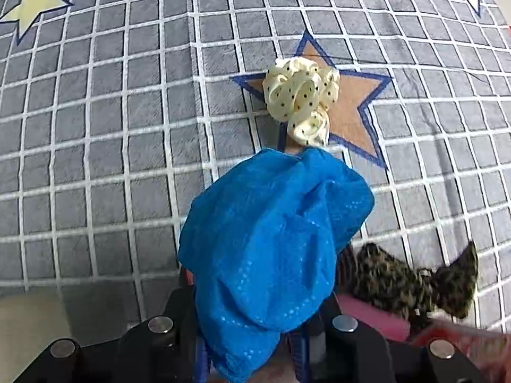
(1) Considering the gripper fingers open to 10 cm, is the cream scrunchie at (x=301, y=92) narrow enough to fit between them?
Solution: yes
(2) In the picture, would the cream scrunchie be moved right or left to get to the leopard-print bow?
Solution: right
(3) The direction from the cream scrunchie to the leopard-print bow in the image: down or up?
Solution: down
